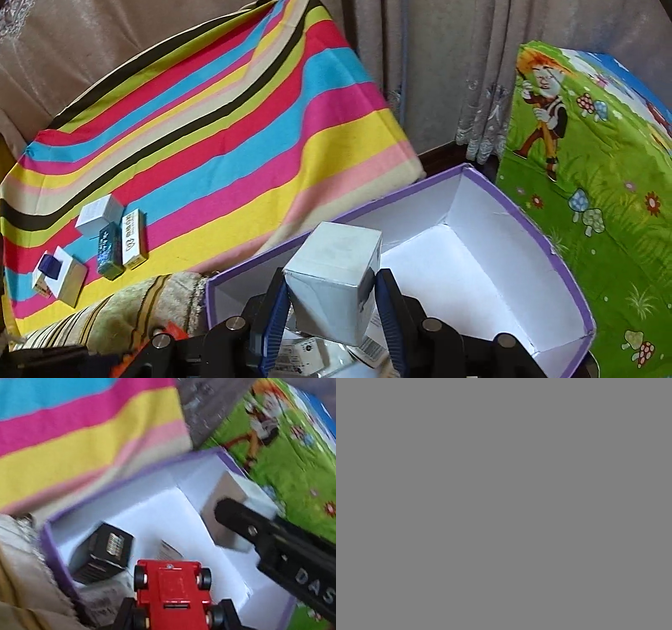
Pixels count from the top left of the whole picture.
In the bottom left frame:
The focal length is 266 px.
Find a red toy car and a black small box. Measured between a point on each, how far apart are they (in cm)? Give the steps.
Red toy car: at (174, 612), depth: about 11.0 cm
Black small box: at (103, 554), depth: about 23.4 cm
Difference in the image plane: about 6.8 cm
Depth difference = 23.4 - 11.0 = 12.4 cm
Straight-line distance = sqrt(difference in the image plane^2 + depth difference^2) = sqrt(6.8^2 + 12.4^2) = 14.1 cm
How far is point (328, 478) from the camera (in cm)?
53.7
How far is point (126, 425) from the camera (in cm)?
24.9
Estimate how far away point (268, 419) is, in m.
0.566
